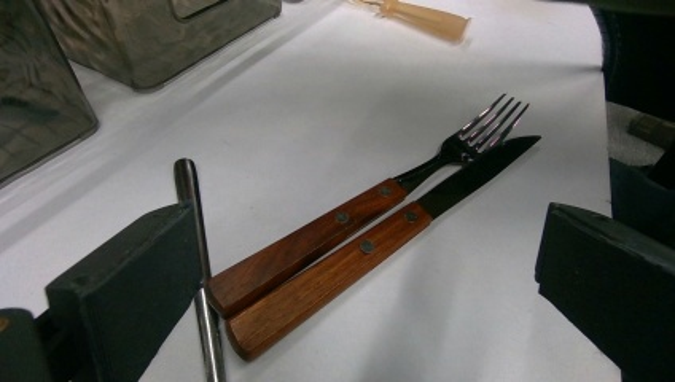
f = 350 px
<question>60 cm — is the point at <409, 96> closer than that to the camera? (Y/N)</question>
<answer>Y.</answer>
<question>Out of the point at <325, 83> and the point at <316, 132>, which one is the farther away?</question>
<answer>point at <325, 83></answer>
<question>Distance of the point at <164, 128> from the lens? (Unit: cm)</question>
<answer>19.2</answer>
<question>Is the point at <394, 153> more distant from the camera than 25 cm? (Y/N)</question>
<answer>N.</answer>
<question>From the camera, how far is the point at <277, 48>? (Unit: cm)</question>
<answer>25.9</answer>
<question>At what distance from the camera does the point at <137, 279> appear? (Unit: cm)</question>
<answer>6.3</answer>
